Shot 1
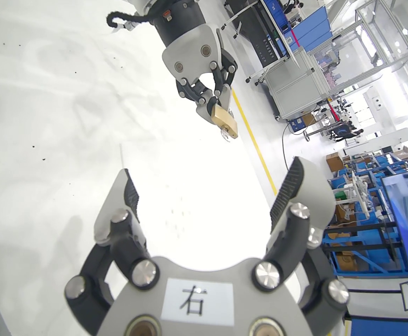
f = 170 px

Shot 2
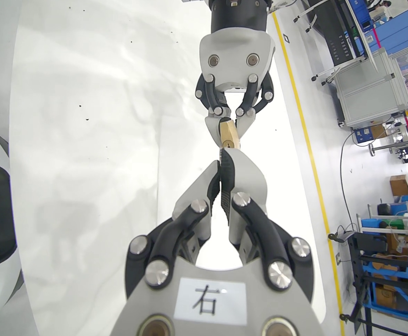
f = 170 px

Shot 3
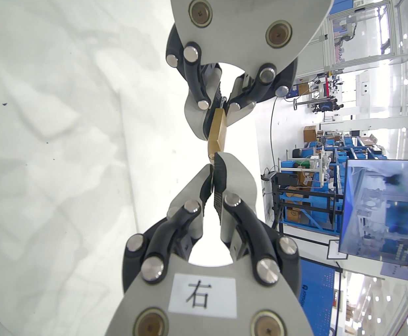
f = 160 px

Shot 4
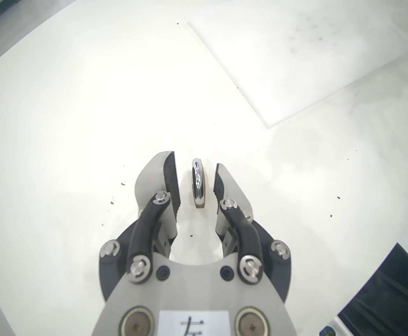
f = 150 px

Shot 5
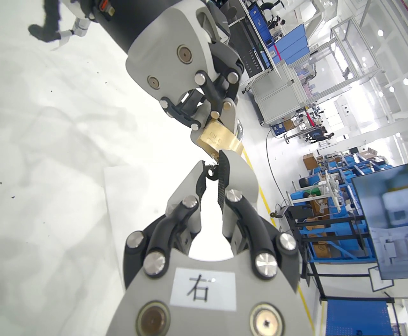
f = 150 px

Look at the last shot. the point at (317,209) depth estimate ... 2.6 metres
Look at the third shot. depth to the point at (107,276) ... 0.2 metres
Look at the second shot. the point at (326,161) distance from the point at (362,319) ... 2.2 metres
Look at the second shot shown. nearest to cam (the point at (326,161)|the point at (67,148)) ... the point at (67,148)
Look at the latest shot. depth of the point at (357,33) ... 2.1 metres
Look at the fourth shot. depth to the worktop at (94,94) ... 0.2 metres
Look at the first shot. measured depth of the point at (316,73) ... 2.5 metres
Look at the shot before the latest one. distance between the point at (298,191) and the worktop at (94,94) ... 0.3 metres
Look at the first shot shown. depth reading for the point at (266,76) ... 3.0 metres
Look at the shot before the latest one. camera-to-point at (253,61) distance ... 0.2 metres
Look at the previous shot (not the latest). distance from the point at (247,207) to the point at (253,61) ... 0.2 metres
